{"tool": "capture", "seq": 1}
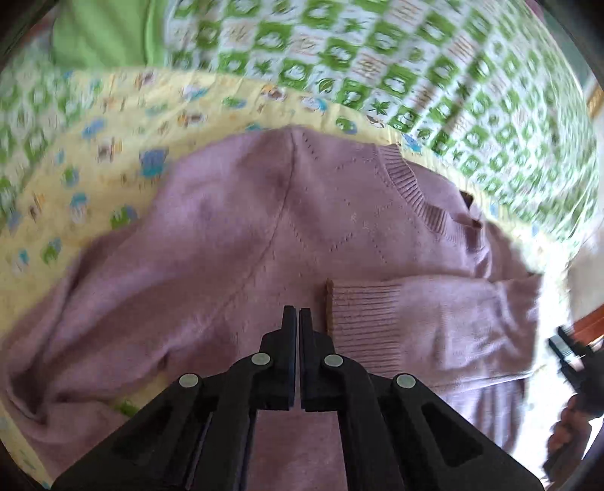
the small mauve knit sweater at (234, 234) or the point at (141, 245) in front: the point at (141, 245)
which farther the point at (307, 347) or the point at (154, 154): the point at (154, 154)
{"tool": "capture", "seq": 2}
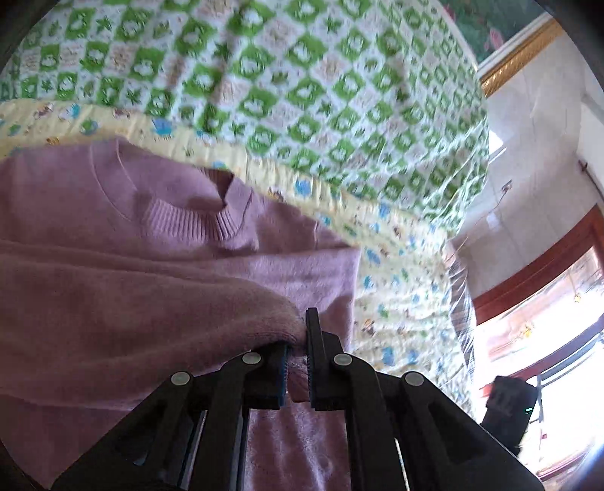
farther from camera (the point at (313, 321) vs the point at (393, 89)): the point at (393, 89)
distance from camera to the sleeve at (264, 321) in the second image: 4.0 in
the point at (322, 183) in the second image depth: 15.5 in
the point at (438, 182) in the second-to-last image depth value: 8.7 in
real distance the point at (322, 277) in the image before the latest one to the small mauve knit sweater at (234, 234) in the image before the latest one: 2.8 in
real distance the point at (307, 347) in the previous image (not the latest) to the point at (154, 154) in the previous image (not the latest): 7.7 in
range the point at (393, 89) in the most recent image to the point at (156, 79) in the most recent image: 12.4 in
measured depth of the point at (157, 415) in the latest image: 1.9 in
